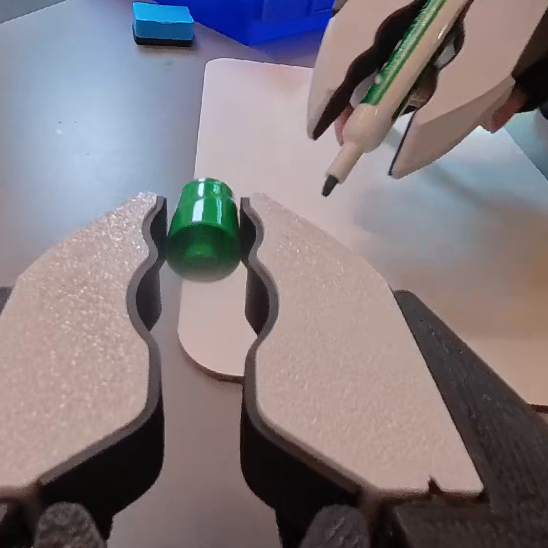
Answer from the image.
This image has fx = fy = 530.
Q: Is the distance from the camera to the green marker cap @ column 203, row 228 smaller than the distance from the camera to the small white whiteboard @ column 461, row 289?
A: yes
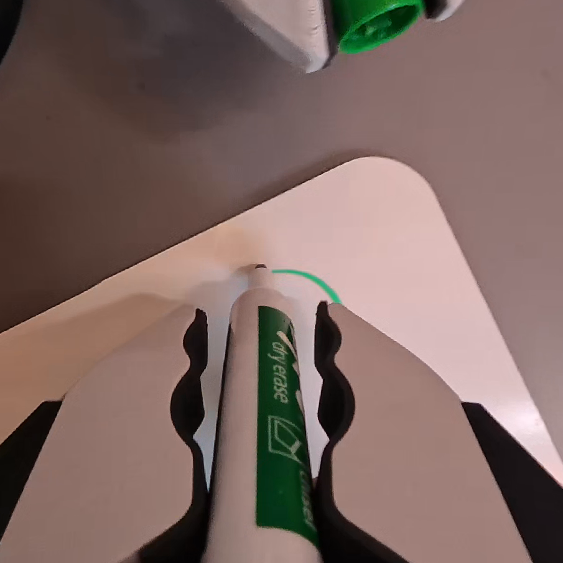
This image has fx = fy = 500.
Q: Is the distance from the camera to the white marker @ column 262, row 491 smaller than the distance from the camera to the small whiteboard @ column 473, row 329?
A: yes
